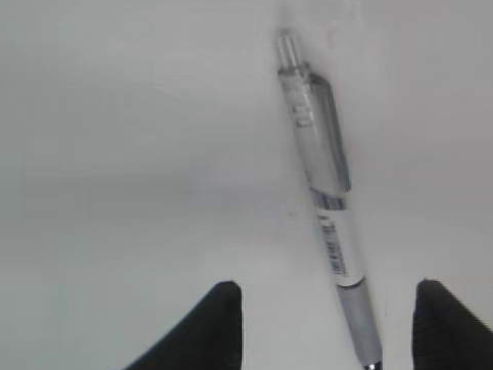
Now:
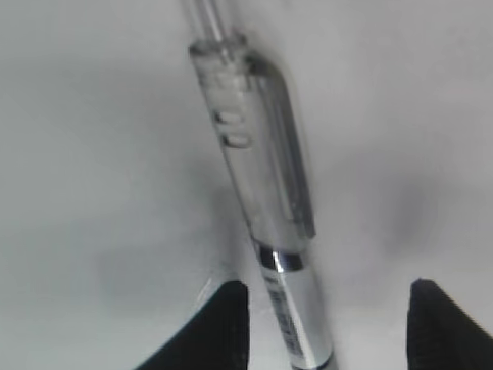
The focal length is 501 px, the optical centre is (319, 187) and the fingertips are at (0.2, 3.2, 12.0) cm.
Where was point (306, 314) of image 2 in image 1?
[348, 243]
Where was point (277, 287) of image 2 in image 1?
[327, 222]
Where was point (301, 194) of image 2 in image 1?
[342, 160]
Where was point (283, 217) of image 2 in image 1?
[331, 174]
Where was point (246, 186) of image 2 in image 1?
[308, 153]
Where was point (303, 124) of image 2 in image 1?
[343, 119]
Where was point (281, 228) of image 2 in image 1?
[330, 182]
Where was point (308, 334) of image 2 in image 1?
[349, 258]
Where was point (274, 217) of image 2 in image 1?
[325, 174]
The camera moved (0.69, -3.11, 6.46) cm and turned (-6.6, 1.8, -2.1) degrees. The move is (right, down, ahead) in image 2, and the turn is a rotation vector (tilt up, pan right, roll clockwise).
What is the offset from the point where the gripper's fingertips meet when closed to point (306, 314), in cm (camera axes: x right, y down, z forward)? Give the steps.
Same point in image 1: (348, 243)
Lens distortion: small
With the camera's turn undone = (348, 243) rotated by (6.6, -1.8, 2.1) degrees = (331, 186)
Parallax in y = 186 - 314 = -128 px
Pixels from centre = 186 - 187 = -1 px
Depth = (focal length * move down - pixels from centre * move ahead) / parallax = (501 * (-3.11) - (-1) * 6.46) / (-128) = (-1558.11 - (-6.46)) / (-128) = -1551.65 / (-128) = 12.1 cm
Right of the camera = (x - centre x) * depth / focal length = (306 - 319) * 12.1 / 501 = -0.3 cm
Down from the camera = (y - centre y) * depth / focal length = (314 - 187) * 12.1 / 501 = 3.1 cm
From the fingertips = (right, down, depth) - fingertips = (-0.3, 3.1, 12.1) - (0.2, 3.2, 12.0) = (-0.5, -0.1, 0.1) cm
Would the fingertips close on that exact spot? yes
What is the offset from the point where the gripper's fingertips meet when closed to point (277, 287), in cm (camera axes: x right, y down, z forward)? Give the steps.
Same point in image 1: (327, 222)
Lens distortion: small
With the camera's turn undone = (327, 222) rotated by (6.6, -1.8, 2.1) degrees = (311, 164)
Parallax in y = 164 - 287 = -123 px
Pixels from centre = 164 - 187 = -23 px
Depth = (focal length * move down - pixels from centre * move ahead) / parallax = (501 * (-3.11) - (-23) * 6.46) / (-123) = (-1558.11 - (-148.58)) / (-123) = -1409.53 / (-123) = 11.5 cm
Right of the camera = (x - centre x) * depth / focal length = (277 - 319) * 11.5 / 501 = -1.0 cm
Down from the camera = (y - centre y) * depth / focal length = (287 - 187) * 11.5 / 501 = 2.3 cm
From the fingertips = (right, down, depth) - fingertips = (-1.0, 2.3, 11.5) - (0.2, 3.2, 12.0) = (-1.2, -0.9, -0.5) cm
Would the fingertips close on that exact spot? maybe
